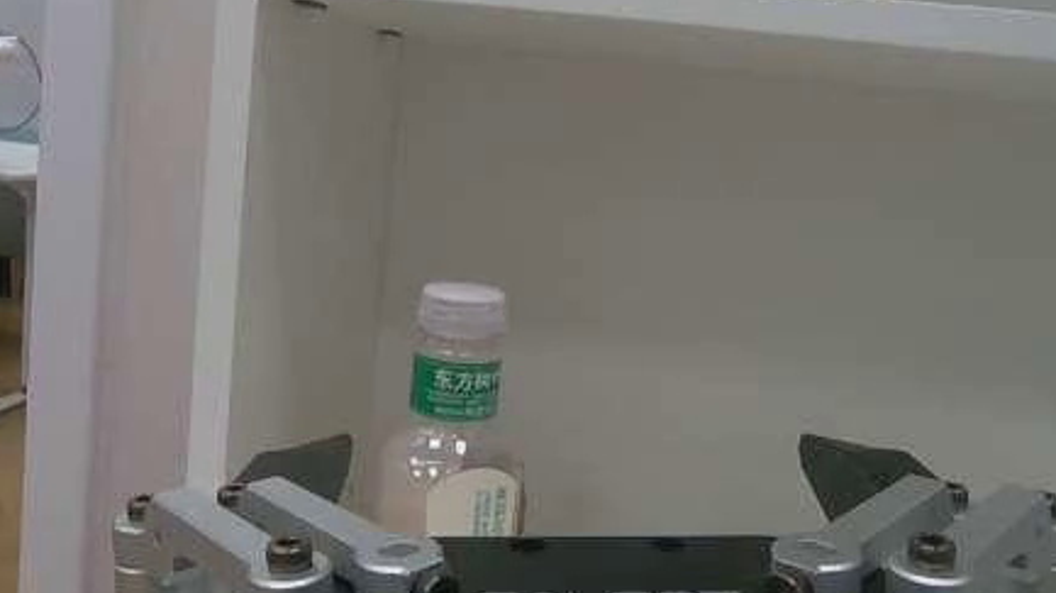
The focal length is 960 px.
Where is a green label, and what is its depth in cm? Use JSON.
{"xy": [457, 391], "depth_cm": 42.8}
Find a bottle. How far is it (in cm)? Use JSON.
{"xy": [445, 486], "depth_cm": 41.8}
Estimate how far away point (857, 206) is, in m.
0.609
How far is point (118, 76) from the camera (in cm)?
67.4
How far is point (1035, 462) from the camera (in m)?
0.611
